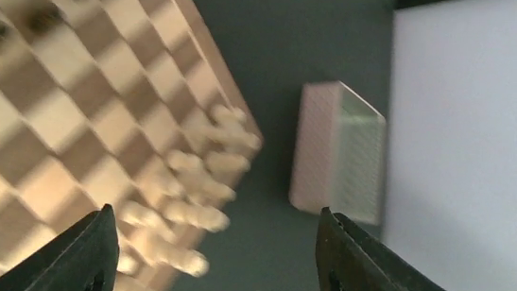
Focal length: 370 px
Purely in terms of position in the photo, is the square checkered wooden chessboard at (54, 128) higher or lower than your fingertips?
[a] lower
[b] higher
[b]
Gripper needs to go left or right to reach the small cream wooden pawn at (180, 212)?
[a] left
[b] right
[a]
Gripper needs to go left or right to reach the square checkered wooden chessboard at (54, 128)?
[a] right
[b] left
[b]
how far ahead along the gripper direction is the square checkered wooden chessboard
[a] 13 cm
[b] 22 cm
[a]
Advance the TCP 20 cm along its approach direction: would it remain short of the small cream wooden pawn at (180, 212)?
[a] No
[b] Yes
[a]
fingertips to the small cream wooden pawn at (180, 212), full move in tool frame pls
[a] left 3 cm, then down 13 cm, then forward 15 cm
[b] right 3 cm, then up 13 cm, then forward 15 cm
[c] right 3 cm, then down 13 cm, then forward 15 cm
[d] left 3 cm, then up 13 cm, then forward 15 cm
[a]
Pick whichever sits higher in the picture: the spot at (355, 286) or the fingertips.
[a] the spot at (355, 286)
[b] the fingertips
[b]
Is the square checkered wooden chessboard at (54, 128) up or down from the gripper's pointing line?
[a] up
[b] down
[b]
